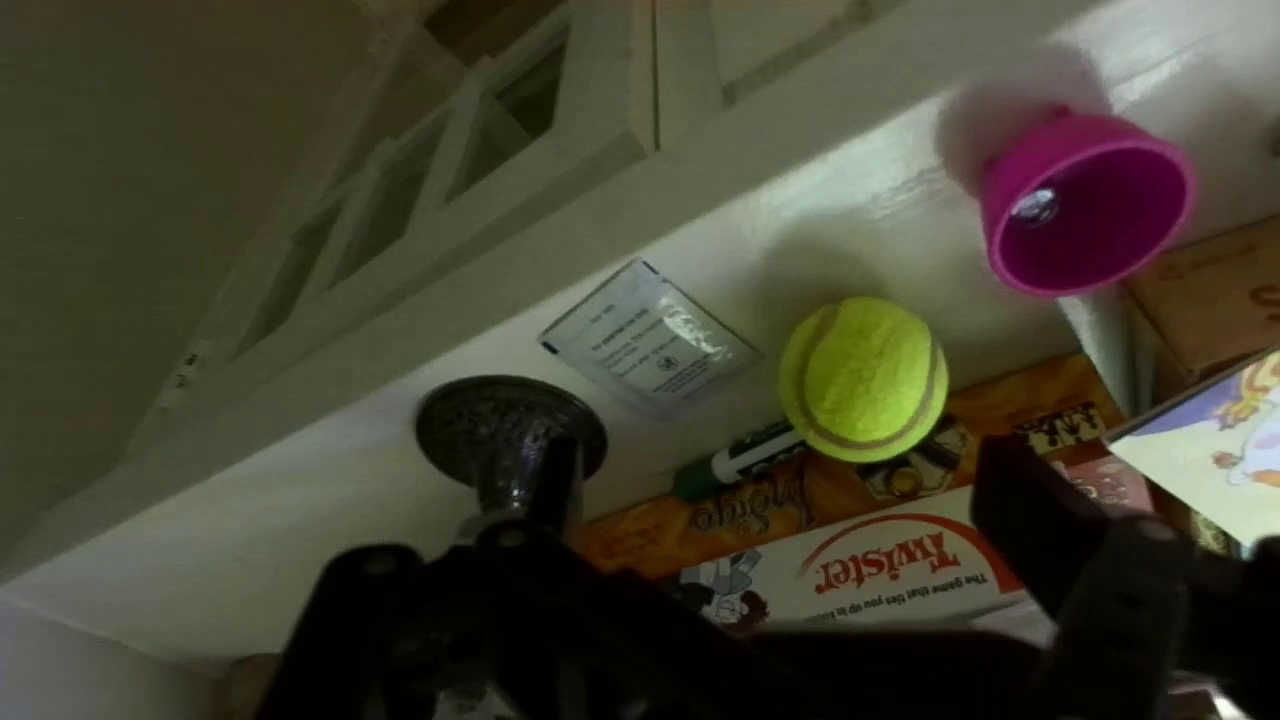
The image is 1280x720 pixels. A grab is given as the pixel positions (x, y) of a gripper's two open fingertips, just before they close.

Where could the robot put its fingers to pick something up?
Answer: [[749, 397], [976, 350]]

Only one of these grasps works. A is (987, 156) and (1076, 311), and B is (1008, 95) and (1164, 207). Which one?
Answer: B

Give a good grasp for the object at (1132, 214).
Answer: [[949, 249], [1190, 103]]

